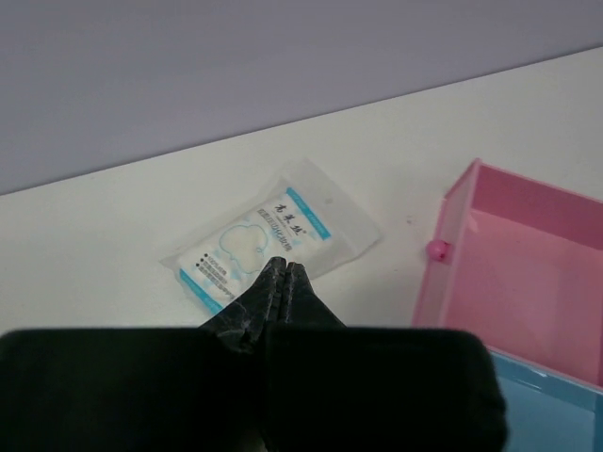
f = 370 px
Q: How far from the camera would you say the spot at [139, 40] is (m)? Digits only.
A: 0.265
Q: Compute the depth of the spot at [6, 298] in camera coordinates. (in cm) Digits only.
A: 33.0
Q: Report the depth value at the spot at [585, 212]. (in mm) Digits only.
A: 315
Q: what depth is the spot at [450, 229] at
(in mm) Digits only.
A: 315
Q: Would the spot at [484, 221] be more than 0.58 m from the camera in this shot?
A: no
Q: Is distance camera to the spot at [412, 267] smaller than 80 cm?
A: yes
